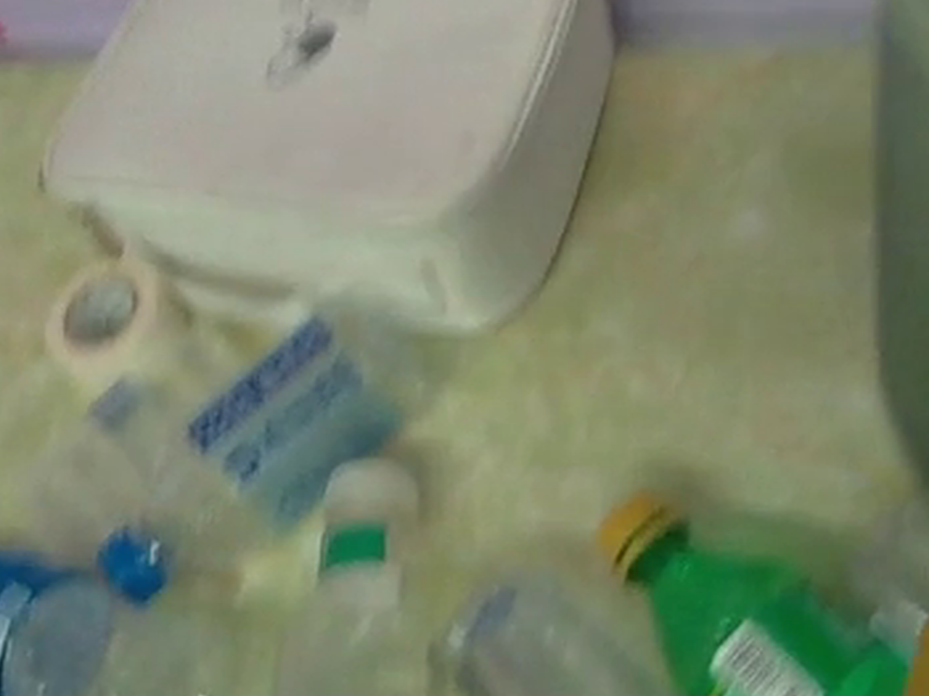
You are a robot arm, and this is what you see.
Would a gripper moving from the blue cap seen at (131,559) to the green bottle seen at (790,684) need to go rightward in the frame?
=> yes
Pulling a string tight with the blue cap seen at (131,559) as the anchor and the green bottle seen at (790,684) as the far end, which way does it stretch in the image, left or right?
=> right
